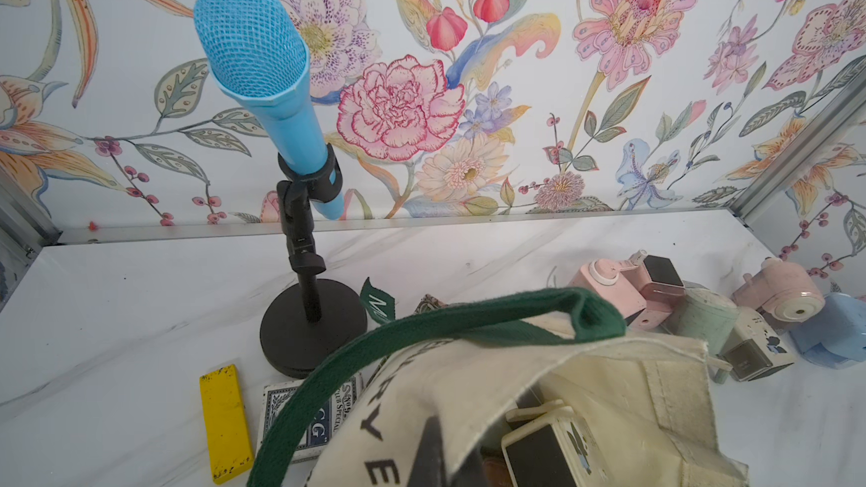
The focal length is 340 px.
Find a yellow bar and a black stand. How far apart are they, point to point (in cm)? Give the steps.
Yellow bar: at (226, 423), depth ~ 29.8 cm
Black stand: at (316, 315), depth ~ 35.5 cm
Gap across the image ~ 9.8 cm
Depth gap = 35.5 - 29.8 = 5.7 cm
Straight-line distance = sqrt(gap across the image**2 + depth gap**2) = sqrt(9.8**2 + 5.7**2) = 11.3 cm
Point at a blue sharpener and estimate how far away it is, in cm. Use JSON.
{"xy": [845, 334], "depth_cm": 43.2}
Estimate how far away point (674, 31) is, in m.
0.424
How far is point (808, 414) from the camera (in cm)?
42.2
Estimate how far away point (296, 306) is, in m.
0.371
